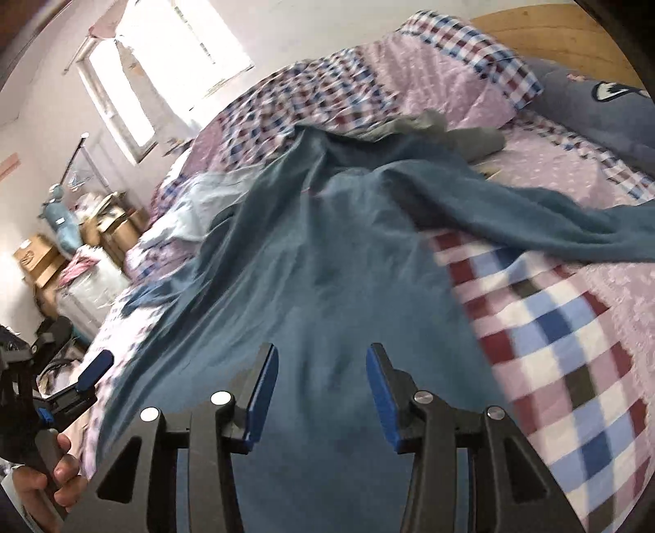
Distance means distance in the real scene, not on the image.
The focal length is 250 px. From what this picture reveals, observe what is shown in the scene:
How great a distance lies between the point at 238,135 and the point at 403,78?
509 millimetres

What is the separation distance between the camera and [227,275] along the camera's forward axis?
0.339 m

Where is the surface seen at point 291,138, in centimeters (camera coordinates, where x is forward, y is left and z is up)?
(57.8, 8.5, 38.1)

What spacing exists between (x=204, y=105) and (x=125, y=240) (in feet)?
2.952

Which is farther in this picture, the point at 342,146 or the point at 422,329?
the point at 342,146

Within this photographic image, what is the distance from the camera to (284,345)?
0.210 meters

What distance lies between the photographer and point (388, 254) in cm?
20.5

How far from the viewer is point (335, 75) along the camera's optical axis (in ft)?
1.989

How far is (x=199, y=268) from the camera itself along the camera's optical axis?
1.390ft

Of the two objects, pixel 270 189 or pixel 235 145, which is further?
pixel 235 145

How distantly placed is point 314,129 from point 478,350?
1.232 feet

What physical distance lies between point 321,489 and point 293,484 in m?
0.020

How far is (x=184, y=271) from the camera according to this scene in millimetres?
495

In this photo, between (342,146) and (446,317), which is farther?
(342,146)

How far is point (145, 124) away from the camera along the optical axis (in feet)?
3.279

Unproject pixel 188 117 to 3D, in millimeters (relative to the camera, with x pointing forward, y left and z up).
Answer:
(950, 701, 862)

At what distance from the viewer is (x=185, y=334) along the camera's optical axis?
31.1 cm
